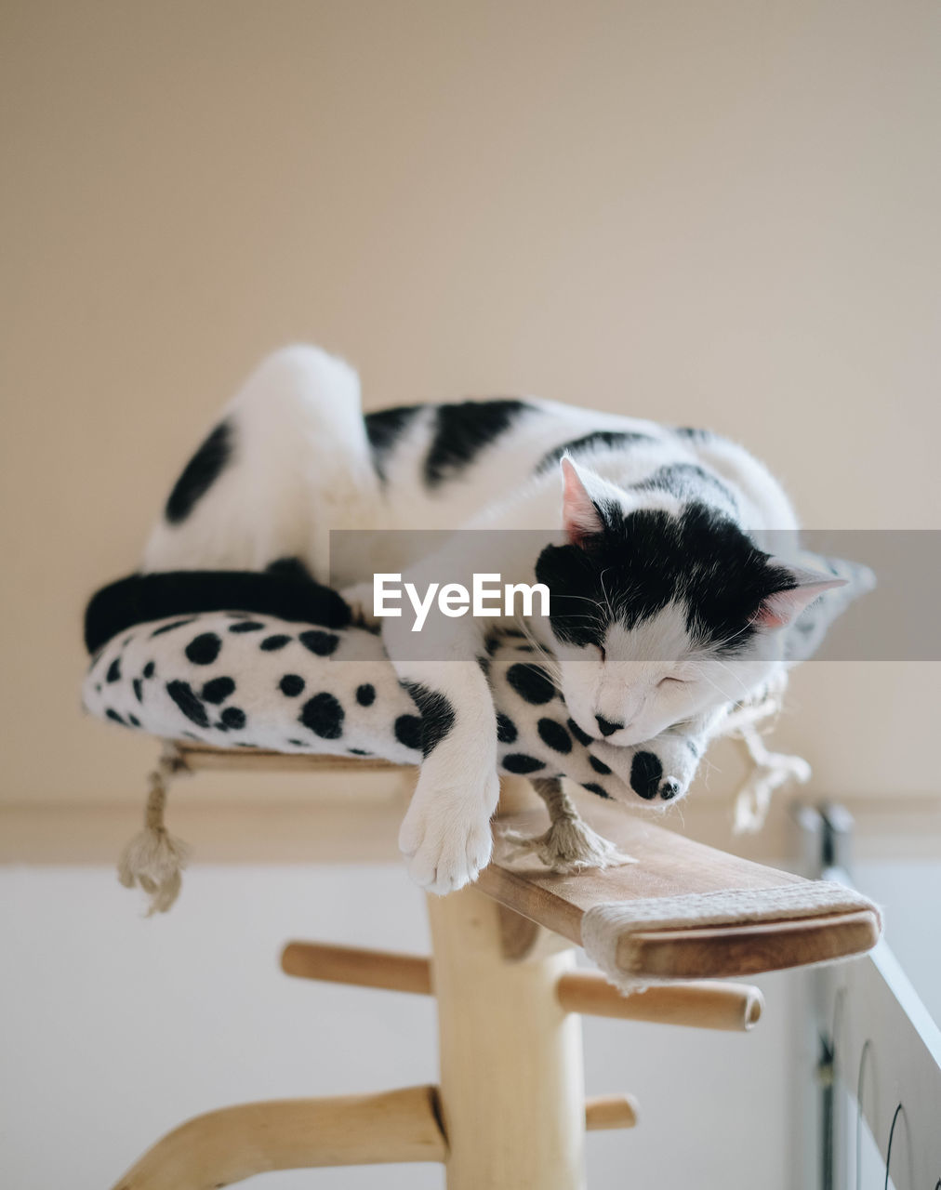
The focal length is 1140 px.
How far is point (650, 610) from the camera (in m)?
0.553
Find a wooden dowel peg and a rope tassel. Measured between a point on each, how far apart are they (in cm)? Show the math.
Wooden dowel peg: pixel (664, 1002), depth ≈ 62.7 cm
Rope tassel: pixel (156, 845), depth ≈ 64.6 cm
Difference across the image ≈ 29.5 cm
Depth difference = 64.6 - 62.7 = 1.9 cm
Total distance = √(difference across the image² + depth difference²) = √(29.5² + 1.9²) = 29.6 cm
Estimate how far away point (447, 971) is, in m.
0.654
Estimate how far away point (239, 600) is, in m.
0.651
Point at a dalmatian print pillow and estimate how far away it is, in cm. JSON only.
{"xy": [350, 702], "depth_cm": 55.7}
